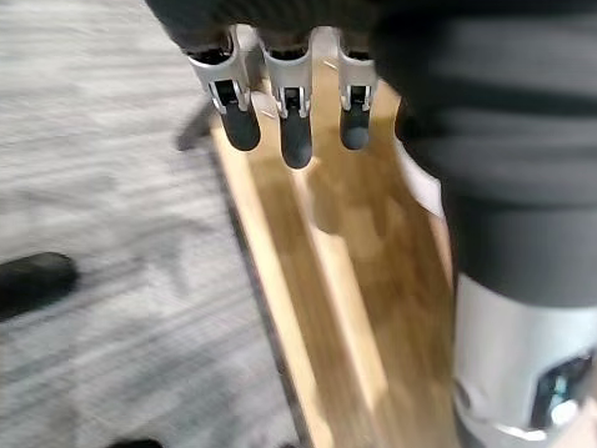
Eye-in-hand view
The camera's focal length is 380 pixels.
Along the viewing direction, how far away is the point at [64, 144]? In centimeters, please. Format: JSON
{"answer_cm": 51.1}
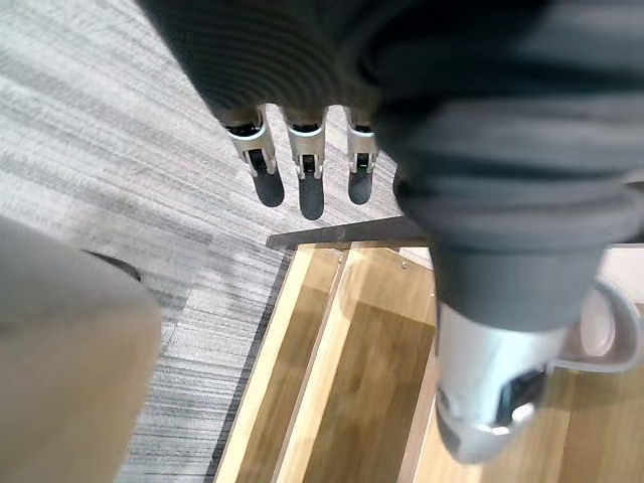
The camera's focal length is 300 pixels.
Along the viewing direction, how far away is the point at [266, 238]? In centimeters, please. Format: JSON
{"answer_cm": 56.7}
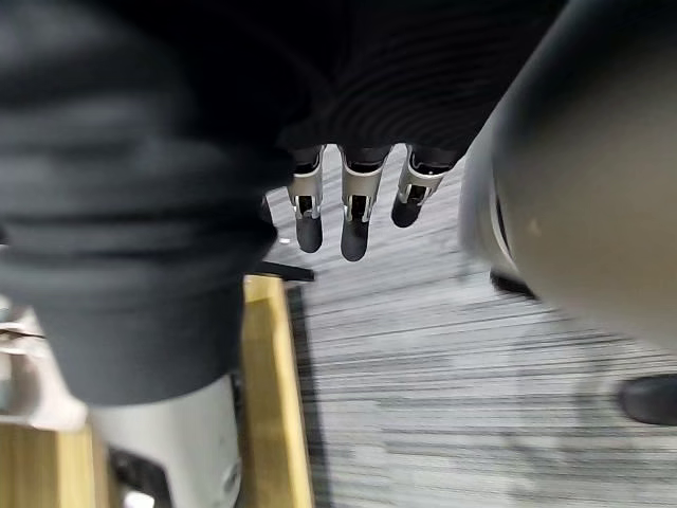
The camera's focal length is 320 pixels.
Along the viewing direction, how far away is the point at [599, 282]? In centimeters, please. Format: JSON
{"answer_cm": 10.0}
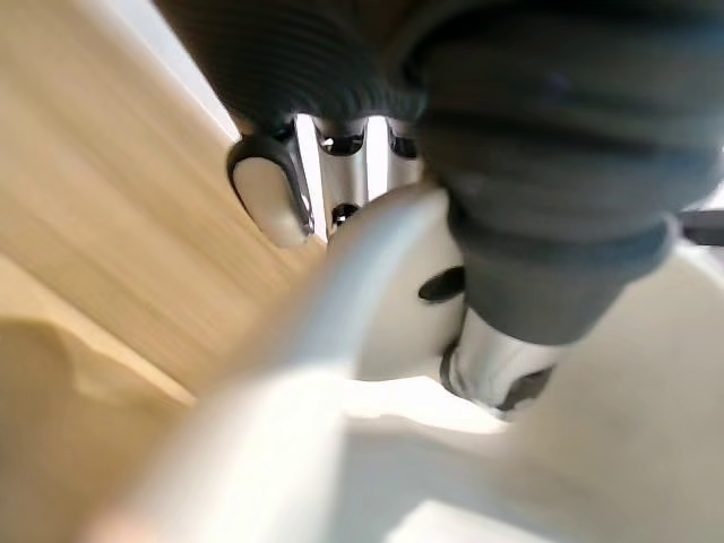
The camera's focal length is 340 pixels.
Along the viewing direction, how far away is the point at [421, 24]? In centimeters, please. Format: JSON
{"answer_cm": 5.0}
